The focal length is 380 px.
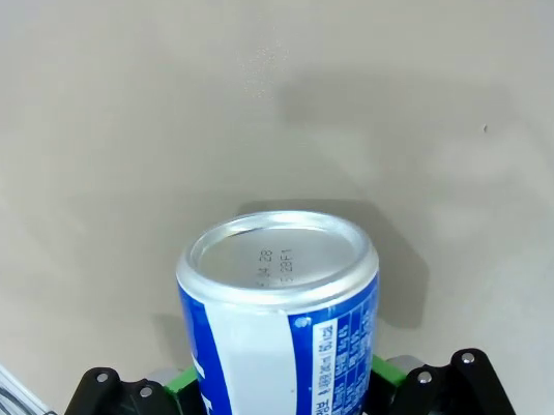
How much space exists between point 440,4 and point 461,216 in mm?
73

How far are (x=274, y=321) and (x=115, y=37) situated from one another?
0.121 m

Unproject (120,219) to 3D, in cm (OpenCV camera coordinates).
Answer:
(-6.9, 0.5, 15.6)

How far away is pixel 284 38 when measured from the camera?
117mm

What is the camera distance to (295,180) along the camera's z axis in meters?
0.133

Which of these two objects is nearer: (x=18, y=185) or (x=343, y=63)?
(x=343, y=63)

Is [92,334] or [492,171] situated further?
[92,334]

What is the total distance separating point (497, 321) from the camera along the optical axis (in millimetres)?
132

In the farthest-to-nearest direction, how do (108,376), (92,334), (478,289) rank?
(92,334) > (478,289) > (108,376)

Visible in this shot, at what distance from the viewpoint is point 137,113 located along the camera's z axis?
0.137 m

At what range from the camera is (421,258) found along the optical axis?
0.132 m

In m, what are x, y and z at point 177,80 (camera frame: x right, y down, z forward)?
(-0.036, -0.047, 0.129)

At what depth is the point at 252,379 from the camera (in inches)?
3.35

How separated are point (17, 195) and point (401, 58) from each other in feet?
0.627

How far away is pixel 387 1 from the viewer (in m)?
0.105

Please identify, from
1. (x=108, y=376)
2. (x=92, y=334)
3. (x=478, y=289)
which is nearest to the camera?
(x=108, y=376)

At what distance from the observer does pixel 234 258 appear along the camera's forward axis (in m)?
0.097

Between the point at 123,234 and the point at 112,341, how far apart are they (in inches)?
2.66

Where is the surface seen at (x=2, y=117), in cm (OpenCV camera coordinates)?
(-14.1, -4.8, 15.4)

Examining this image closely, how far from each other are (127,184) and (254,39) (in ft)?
0.258

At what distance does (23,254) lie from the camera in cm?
17.7

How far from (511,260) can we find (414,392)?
6.9 cm

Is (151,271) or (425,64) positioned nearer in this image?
(425,64)
